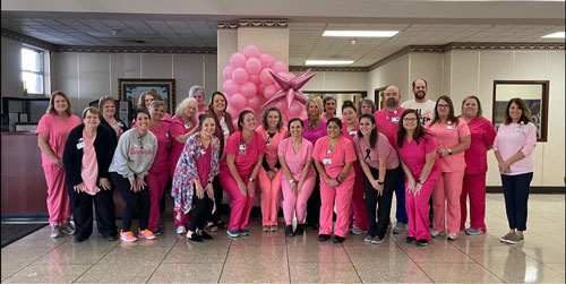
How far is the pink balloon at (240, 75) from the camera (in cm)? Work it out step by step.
Endpoints: (231, 75), (249, 75)
Physical span ~ 21.8 cm
Span in the image = 249 - 231 = 18 px
Focal length ~ 430 px
Distance = focal length * physical span / span in the image = 430 * 21.8 / 18 = 520.8 cm
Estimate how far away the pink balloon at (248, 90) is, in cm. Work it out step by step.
Endpoints: (239, 89), (257, 89)
Physical span ~ 22.0 cm
Span in the image = 257 - 239 = 18 px
Distance = focal length * physical span / span in the image = 430 * 22.0 / 18 = 525.6 cm
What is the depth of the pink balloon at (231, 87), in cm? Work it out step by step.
Endpoints: (230, 79), (230, 95)
Physical span ~ 20.3 cm
Span in the image = 95 - 79 = 16 px
Distance = focal length * physical span / span in the image = 430 * 20.3 / 16 = 545.6 cm
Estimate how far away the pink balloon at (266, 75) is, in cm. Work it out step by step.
Endpoints: (266, 68), (266, 84)
Physical span ~ 20.7 cm
Span in the image = 84 - 68 = 16 px
Distance = focal length * physical span / span in the image = 430 * 20.7 / 16 = 556.3 cm
